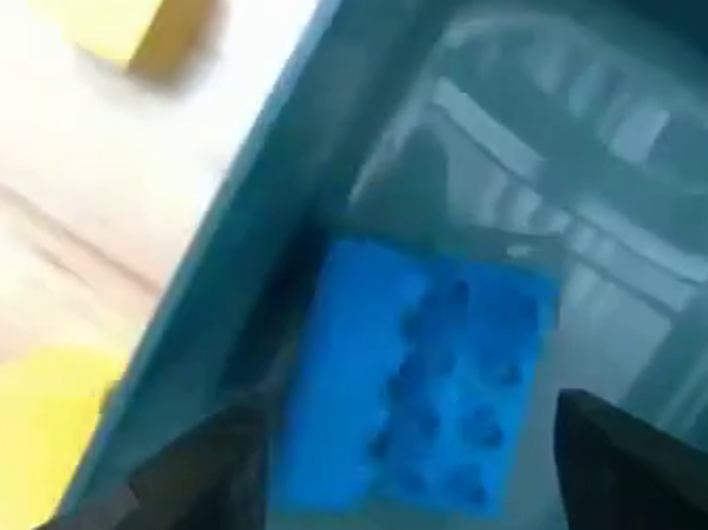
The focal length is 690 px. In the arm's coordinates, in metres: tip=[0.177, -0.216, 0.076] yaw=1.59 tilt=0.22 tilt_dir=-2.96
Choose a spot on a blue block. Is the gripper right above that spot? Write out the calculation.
Blue block: at (427, 376)
Spot straight below the gripper: (394, 357)
Offset right in the picture ≈ 0.009 m
Offset up in the picture ≈ -0.006 m
Picture right, in the arm's axes = (cos(yaw), sin(yaw)) = (cos(1.59), sin(1.59)) = (-0.019, 1.000)
Picture up, in the arm's axes = (-sin(yaw), cos(yaw)) = (-1.000, -0.019)
Move = offset right × picture right + offset up × picture up = 0.009 × (-0.019, 1.000) + (-0.006) × (-1.000, -0.019) = (0.006, 0.009) m
Goal = tip + move = (0.177, -0.216) + (0.006, 0.009) = (0.183, -0.207) m
Distance to move = √(0.006² + 0.009²) = 0.011 m
Lined up (within 0.02 m)? 0.011 < 0.02, so yes
